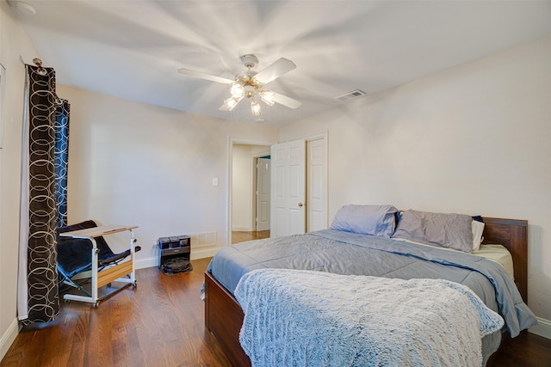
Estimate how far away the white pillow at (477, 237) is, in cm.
203.5
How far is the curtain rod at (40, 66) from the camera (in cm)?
188.5
